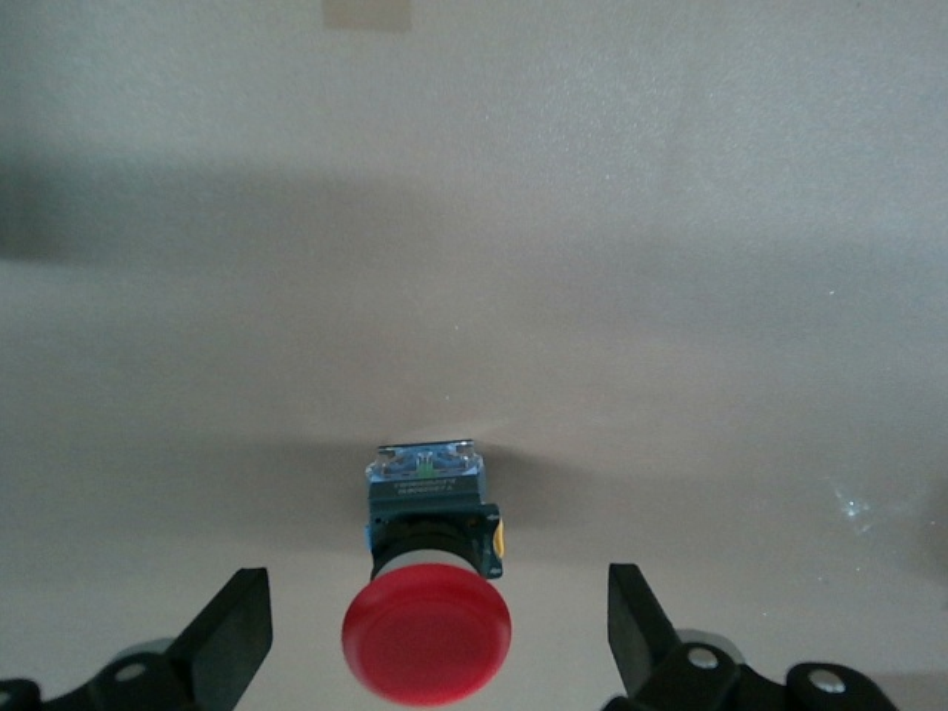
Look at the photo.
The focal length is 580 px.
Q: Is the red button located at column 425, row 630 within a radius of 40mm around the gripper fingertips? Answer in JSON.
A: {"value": true}
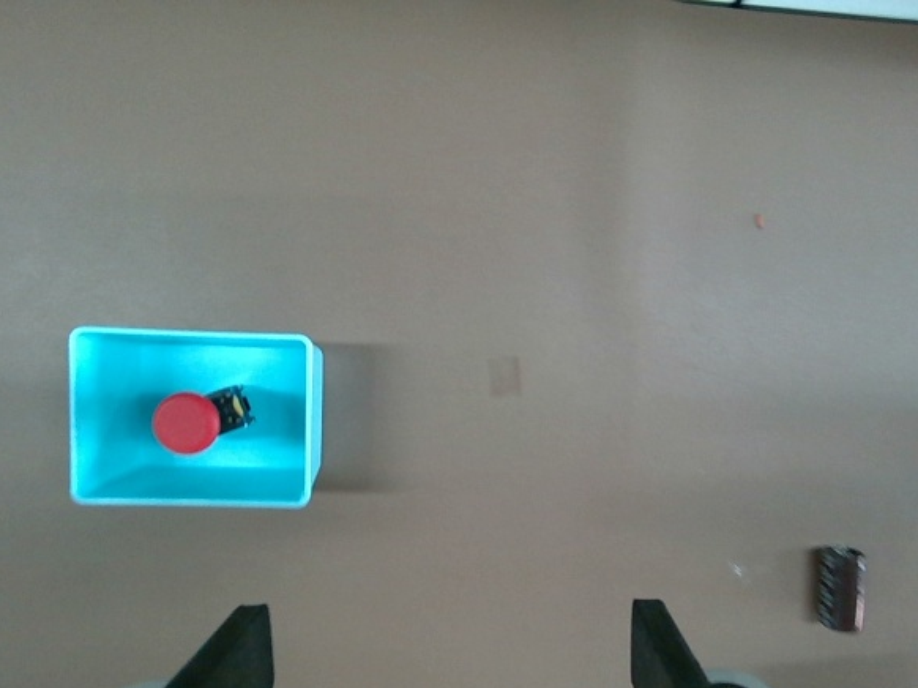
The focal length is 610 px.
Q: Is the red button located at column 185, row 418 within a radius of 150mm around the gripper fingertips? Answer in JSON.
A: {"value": false}
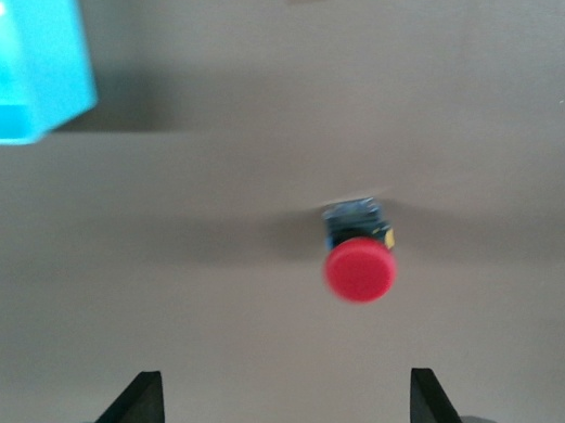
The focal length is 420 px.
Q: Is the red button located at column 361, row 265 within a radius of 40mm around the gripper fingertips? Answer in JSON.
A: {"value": false}
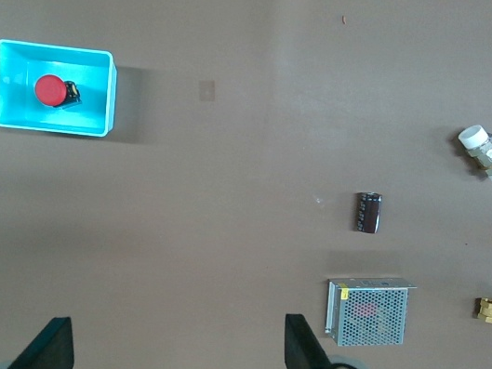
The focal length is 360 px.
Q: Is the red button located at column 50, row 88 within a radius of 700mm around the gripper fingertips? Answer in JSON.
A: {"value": true}
